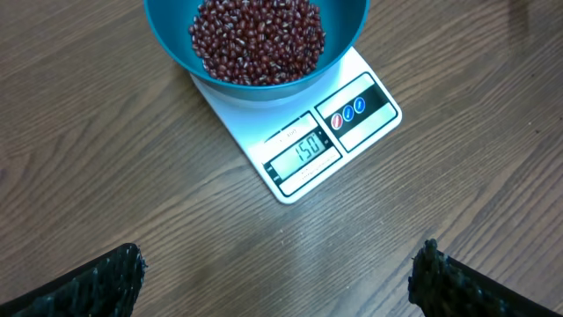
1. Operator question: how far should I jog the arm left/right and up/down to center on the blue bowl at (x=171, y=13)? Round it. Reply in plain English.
Approximately 4 inches to the left and 3 inches up.
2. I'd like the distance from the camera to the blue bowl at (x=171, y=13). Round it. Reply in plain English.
Maybe 9 inches.
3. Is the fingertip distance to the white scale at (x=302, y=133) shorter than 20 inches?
yes
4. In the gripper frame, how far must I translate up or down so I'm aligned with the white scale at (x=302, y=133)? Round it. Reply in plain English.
In gripper coordinates, the vertical correction needed to align with the white scale at (x=302, y=133) is 1 inch down.
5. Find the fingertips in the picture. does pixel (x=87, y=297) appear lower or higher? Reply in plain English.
In the picture, pixel (x=87, y=297) appears lower than the fingertips.
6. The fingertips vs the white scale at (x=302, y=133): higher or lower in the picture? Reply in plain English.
In the picture, the fingertips appear lower than the white scale at (x=302, y=133).
